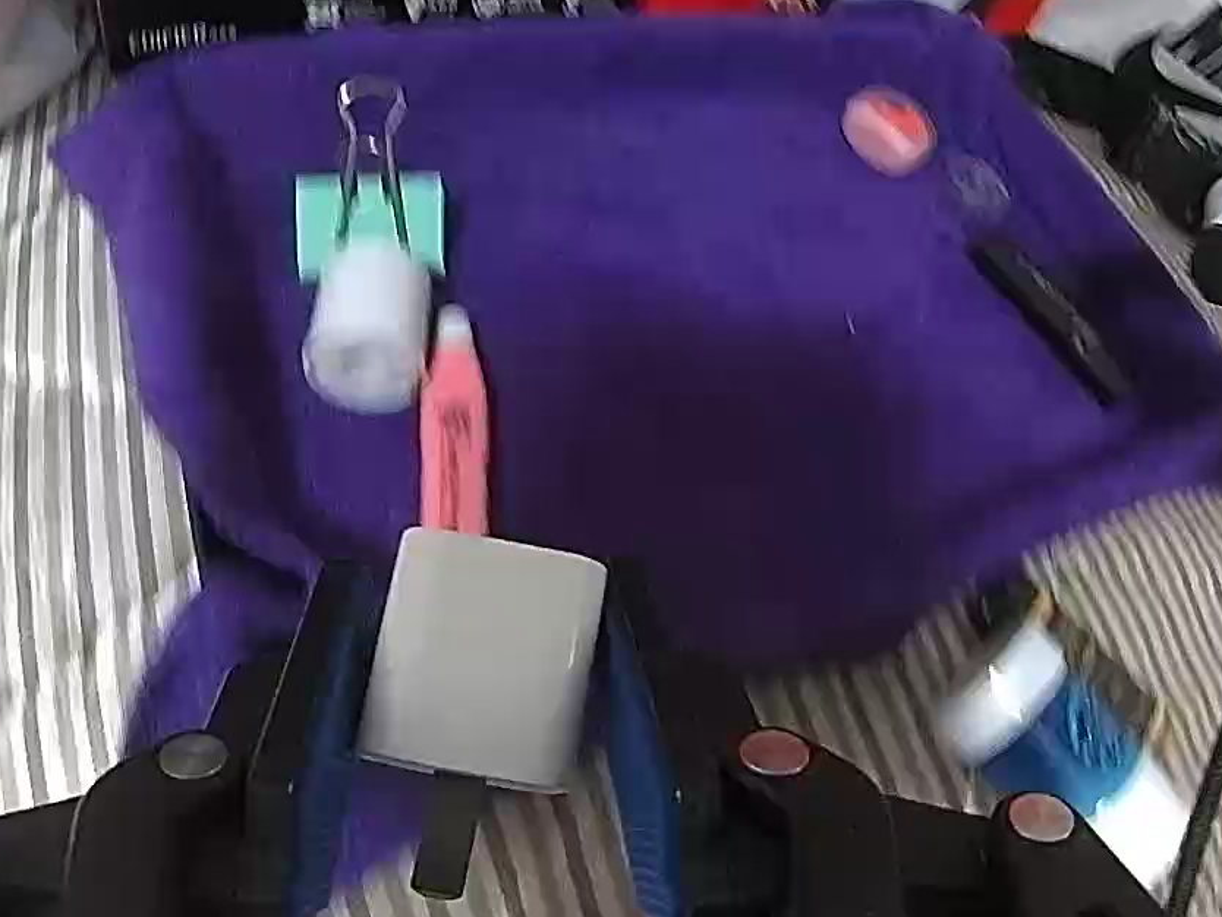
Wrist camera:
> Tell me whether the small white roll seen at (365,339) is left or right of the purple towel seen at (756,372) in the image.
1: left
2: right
1
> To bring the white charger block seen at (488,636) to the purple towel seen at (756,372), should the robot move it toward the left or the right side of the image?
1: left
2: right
2
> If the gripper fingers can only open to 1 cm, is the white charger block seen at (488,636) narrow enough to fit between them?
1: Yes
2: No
2
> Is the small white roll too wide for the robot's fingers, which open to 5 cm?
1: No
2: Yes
1
